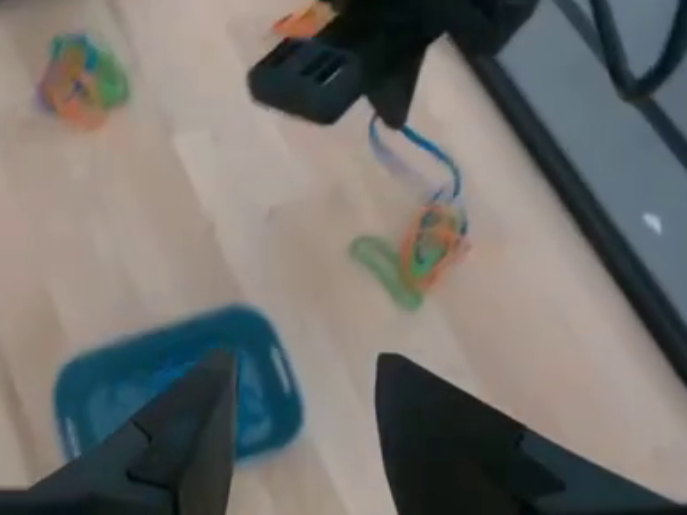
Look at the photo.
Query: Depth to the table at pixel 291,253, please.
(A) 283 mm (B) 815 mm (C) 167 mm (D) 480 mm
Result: D
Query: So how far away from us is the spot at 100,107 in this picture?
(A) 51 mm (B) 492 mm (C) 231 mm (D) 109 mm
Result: B
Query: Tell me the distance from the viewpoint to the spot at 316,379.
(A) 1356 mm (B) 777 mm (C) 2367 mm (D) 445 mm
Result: D
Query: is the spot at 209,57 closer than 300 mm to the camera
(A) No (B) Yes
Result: A
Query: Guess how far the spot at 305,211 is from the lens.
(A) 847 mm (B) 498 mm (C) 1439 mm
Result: B
